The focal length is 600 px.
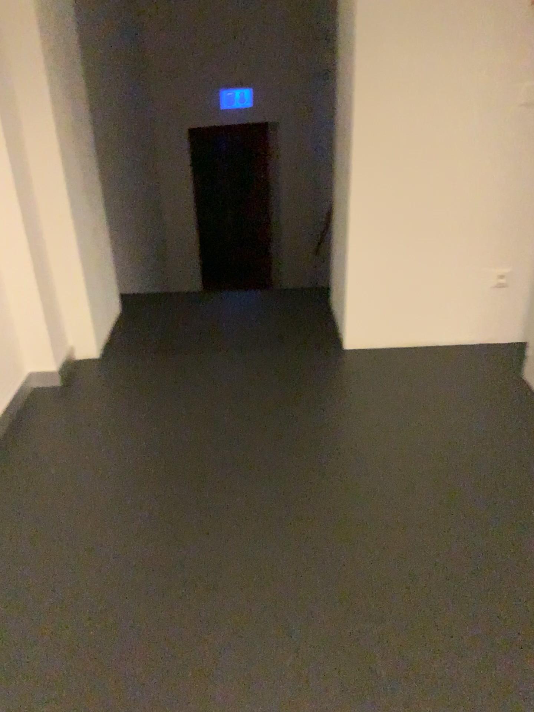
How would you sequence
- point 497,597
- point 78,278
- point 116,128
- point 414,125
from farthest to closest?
1. point 116,128
2. point 78,278
3. point 414,125
4. point 497,597

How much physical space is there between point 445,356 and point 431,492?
1.01m

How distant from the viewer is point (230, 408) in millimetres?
2504

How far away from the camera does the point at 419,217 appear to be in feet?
8.76

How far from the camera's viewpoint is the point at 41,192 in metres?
2.52

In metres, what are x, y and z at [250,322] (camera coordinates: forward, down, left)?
(3.26, -0.14, 0.08)

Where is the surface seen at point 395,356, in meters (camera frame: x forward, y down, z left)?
(2.88, 0.04, -0.62)

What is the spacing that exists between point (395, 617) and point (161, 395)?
141 centimetres

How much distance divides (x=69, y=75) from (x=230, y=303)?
1.48 meters

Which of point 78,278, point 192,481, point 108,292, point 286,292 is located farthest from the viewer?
point 286,292

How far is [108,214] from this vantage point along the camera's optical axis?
13.8 ft

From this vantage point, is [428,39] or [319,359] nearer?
[428,39]

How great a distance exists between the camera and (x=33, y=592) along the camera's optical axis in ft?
5.51

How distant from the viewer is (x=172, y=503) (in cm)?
200

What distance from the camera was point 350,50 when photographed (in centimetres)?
245

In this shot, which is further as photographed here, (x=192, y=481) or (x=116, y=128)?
(x=116, y=128)

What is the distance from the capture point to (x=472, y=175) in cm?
259

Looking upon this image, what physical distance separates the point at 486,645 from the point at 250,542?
2.31ft

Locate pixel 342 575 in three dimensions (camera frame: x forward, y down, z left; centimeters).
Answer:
(170, 65, -22)

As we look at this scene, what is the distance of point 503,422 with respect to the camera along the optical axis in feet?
7.73

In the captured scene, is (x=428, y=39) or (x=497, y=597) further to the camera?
(x=428, y=39)

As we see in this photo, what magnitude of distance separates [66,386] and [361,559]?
1555mm

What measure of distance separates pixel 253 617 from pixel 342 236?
1.87 m
